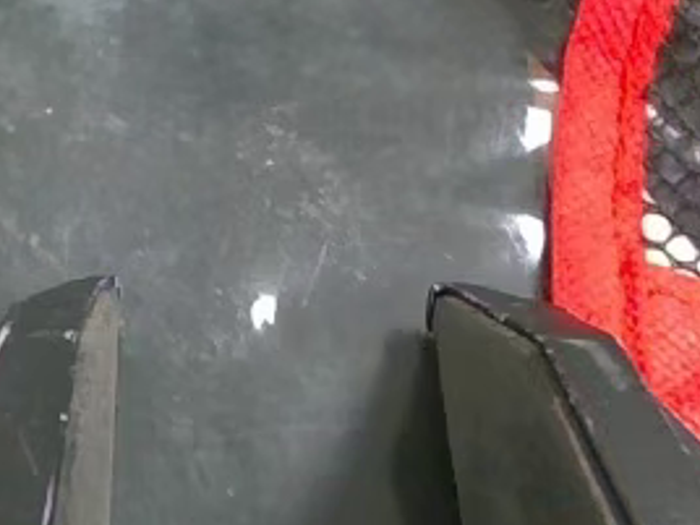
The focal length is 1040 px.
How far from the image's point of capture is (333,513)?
0.344 ft

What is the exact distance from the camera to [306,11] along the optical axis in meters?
0.143

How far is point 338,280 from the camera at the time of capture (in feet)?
0.395

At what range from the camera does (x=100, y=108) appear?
0.127m

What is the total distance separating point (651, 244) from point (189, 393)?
0.187 ft

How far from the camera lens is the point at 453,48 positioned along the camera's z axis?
0.468 feet

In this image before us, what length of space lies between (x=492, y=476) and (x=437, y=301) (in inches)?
0.98

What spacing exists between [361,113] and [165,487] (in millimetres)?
57

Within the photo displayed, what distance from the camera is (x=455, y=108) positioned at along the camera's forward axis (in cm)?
13.7

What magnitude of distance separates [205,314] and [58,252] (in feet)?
0.059

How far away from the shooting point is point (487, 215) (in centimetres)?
12.8

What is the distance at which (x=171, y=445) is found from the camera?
0.105 m

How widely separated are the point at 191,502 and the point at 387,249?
0.039 meters

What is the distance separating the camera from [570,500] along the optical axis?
2.97 inches

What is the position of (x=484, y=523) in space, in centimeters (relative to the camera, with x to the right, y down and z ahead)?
(1.2, 2.3, 9.5)

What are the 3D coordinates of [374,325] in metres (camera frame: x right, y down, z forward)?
(0.002, 0.007, 0.118)

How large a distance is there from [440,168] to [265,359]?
0.035m

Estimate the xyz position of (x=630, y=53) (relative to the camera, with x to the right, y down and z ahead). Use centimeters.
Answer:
(3.6, -2.7, 14.0)

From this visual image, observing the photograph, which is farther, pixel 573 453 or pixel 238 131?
pixel 238 131

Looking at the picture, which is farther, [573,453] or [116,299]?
[116,299]
